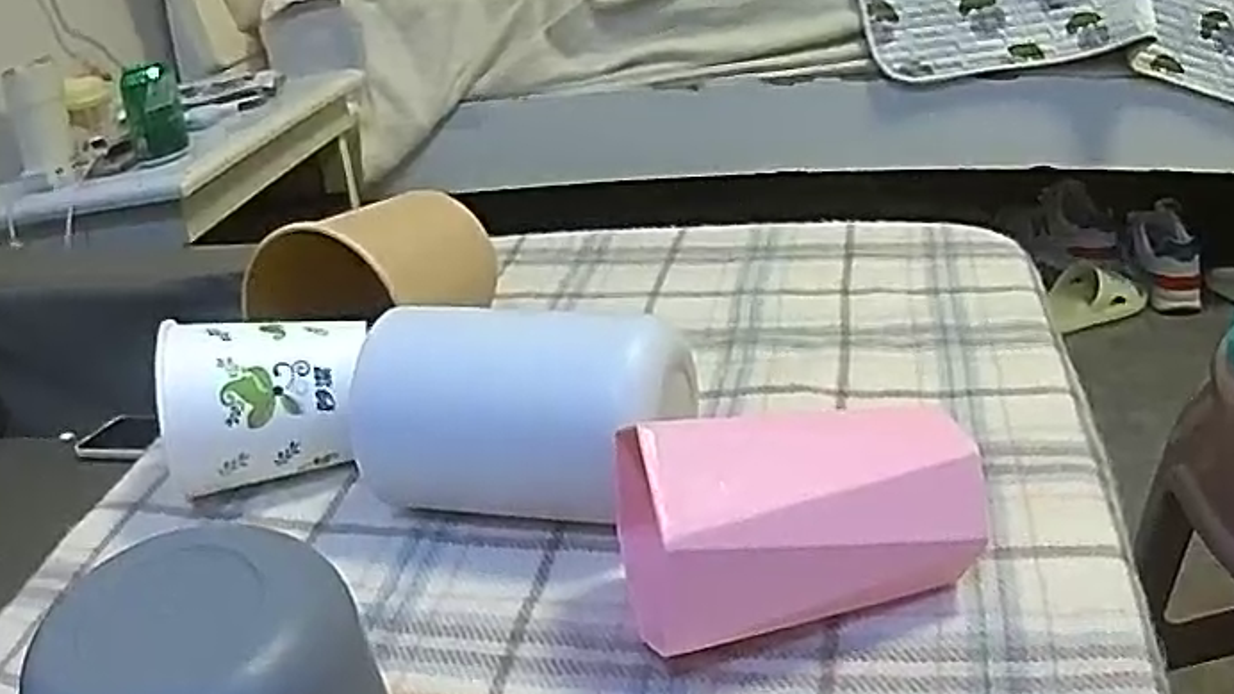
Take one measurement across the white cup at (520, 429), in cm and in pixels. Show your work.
True size ~ 6.8 cm
Opposite edges: (516, 520), (527, 310)
Apparent size = sqrt((527 - 516)**2 + (520 - 310)**2) = 210 px
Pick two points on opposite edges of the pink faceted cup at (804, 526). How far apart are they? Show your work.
True size ~ 5.9 cm
Opposite edges: (788, 410), (818, 626)
Apparent size = sqrt((818 - 788)**2 + (626 - 410)**2) = 218 px
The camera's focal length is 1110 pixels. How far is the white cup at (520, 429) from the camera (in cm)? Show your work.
Distance = focal length * true size / apparent size = 1110 * 6.8 / 210 = 35.9 cm
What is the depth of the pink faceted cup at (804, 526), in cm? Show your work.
Distance = focal length * true size / apparent size = 1110 * 5.9 / 218 = 30.0 cm
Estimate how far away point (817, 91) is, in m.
1.420
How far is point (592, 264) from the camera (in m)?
0.571
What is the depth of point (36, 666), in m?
0.165
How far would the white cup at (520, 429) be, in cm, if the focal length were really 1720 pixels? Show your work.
Distance = focal length * true size / apparent size = 1720 * 6.8 / 210 = 55.7 cm
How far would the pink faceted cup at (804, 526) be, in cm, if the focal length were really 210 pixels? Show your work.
Distance = focal length * true size / apparent size = 210 * 5.9 / 218 = 5.7 cm
